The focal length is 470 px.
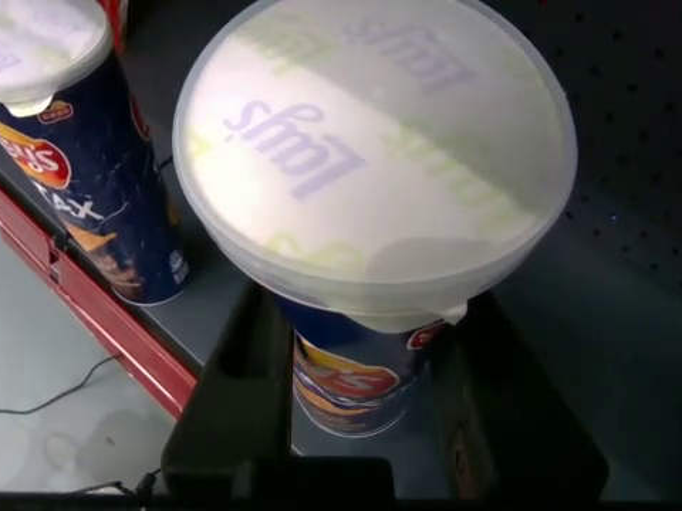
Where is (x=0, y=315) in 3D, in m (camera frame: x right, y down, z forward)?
(-0.862, 0.153, 1.141)

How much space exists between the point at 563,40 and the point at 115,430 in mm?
1186

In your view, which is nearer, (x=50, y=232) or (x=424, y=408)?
(x=424, y=408)

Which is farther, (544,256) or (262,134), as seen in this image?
(544,256)

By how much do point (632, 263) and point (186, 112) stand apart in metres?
0.41

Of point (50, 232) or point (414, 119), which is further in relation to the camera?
point (50, 232)

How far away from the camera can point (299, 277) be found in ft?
0.22

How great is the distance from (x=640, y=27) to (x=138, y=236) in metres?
0.32

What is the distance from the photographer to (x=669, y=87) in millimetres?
290

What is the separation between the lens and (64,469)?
1.04 m

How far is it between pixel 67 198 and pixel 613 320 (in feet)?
1.26

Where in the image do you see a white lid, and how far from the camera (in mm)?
(378, 142), 73 mm

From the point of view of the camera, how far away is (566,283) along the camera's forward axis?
0.38 m

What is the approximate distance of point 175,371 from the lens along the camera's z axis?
328mm

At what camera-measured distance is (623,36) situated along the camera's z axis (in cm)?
28.8

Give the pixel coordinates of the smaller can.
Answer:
[64,156]

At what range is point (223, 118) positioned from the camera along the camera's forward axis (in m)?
0.07

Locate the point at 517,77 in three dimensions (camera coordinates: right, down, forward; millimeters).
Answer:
(29, -30, 80)

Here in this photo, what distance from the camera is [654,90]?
0.30 metres
